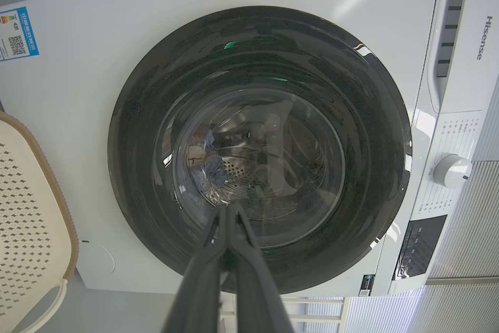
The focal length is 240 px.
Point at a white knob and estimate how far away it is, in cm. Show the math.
Pixel: (451, 170)
Edges: (445, 186), (458, 155)
Size in the image = √((458 − 445)² + (186 − 155)²) = 34 px
Actual size ≈ 5.0 cm
Distance from the camera = focal length × actual size / size in the image = 240 × 5.0 / 34 = 35.3 cm
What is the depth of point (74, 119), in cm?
38.4
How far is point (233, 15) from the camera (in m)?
0.280
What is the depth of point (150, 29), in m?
0.315
